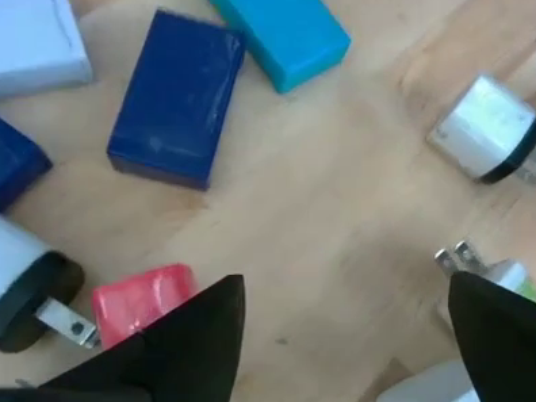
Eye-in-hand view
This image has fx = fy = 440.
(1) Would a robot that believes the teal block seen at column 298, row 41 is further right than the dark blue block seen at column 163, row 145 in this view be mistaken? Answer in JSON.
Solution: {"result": "no"}
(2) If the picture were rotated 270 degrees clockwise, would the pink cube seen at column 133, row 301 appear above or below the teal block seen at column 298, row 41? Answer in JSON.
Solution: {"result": "below"}
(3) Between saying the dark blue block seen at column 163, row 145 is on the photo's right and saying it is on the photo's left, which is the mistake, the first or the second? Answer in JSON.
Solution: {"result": "the first"}
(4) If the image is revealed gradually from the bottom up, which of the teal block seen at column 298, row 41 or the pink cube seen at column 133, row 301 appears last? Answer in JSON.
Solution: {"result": "the teal block"}
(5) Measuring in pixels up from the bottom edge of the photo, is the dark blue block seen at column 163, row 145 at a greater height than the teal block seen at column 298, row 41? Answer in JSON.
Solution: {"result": "no"}
